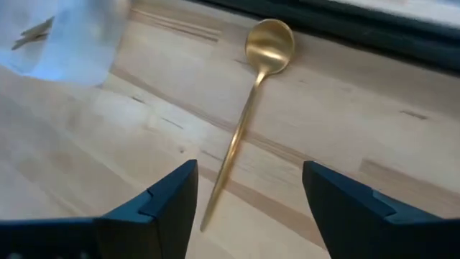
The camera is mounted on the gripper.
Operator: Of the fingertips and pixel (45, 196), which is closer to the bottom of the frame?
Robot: pixel (45, 196)
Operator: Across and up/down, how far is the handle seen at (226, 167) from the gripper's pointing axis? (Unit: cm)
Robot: 1.8 left, then 4.3 down
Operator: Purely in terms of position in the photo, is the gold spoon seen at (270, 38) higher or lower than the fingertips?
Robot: higher
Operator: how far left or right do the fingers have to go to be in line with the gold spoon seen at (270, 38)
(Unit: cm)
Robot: 1.6 right
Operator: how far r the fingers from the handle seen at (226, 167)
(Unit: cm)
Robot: 8.9
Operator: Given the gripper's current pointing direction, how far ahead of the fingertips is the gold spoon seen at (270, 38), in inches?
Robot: 3.7
